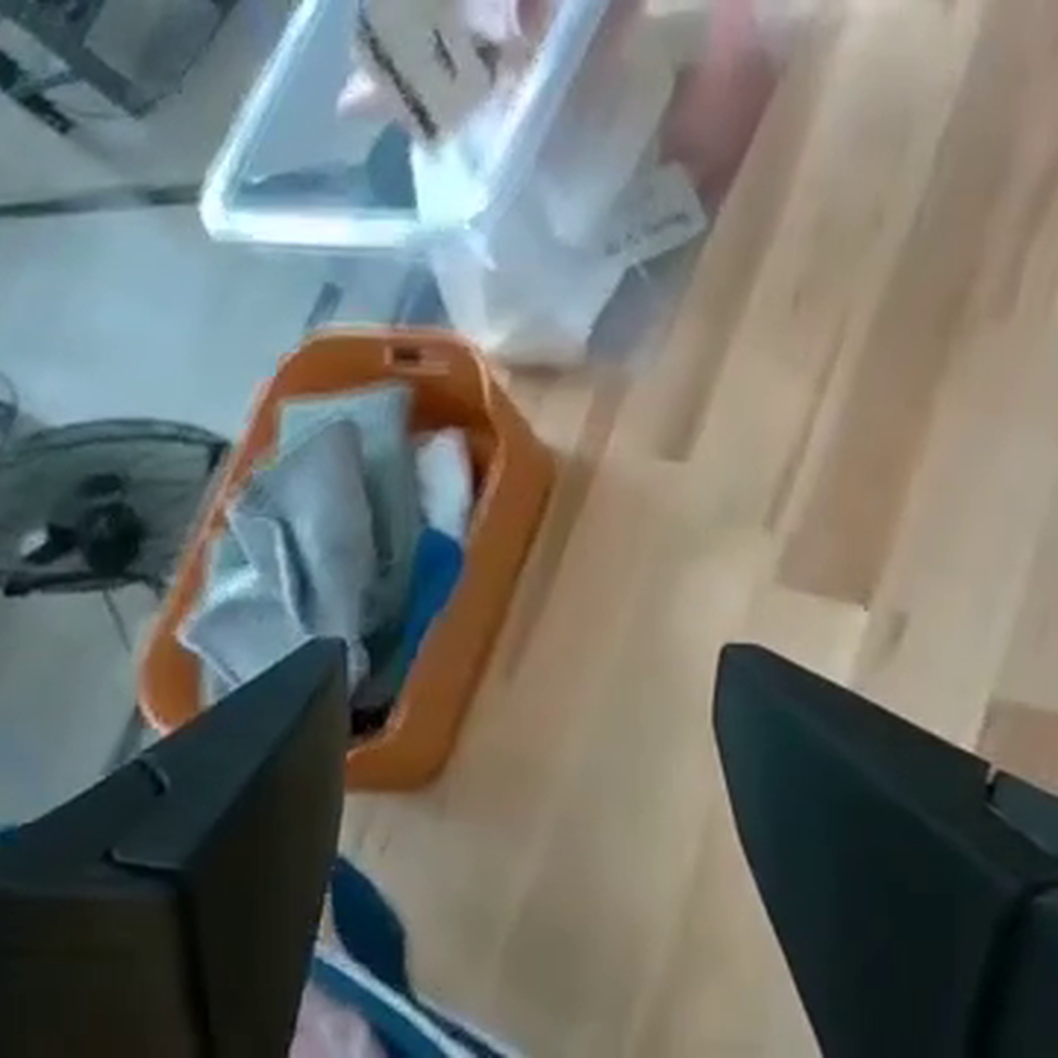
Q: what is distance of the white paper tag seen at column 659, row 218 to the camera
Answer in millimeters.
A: Maybe 433 mm.
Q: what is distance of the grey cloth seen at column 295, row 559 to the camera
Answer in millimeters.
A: Maybe 388 mm.
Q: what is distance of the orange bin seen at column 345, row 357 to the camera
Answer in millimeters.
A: Maybe 457 mm.
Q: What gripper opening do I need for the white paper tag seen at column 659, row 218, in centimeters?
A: I'd say 3.2 cm.
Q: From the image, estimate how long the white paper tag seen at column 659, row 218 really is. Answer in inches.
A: 2.0 in end to end.
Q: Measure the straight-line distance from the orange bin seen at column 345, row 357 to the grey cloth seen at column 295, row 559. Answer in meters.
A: Looks like 0.118 m.
